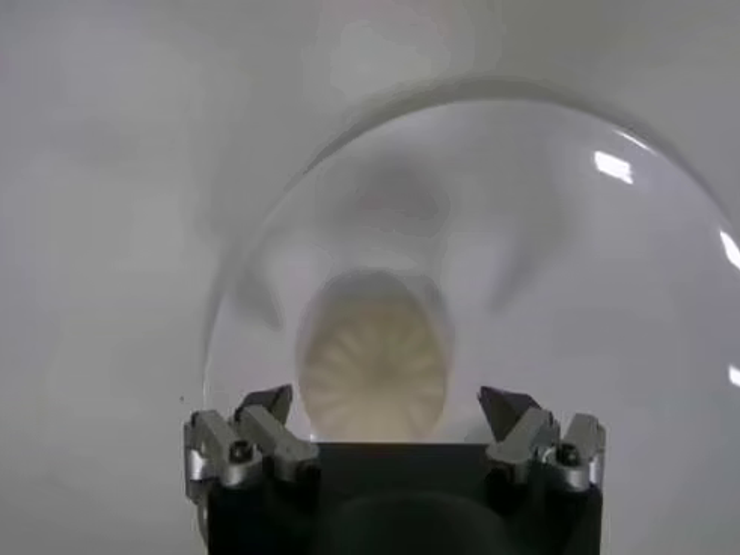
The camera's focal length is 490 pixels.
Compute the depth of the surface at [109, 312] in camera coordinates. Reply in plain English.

Its depth is about 0.267 m.

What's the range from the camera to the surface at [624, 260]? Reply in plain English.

I'd say 0.278 m.

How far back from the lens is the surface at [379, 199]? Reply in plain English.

It's about 0.264 m away.

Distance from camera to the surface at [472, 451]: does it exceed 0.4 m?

No

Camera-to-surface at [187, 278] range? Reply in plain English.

It's about 0.270 m away.

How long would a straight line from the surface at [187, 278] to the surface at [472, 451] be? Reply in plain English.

Estimated: 0.181 m.

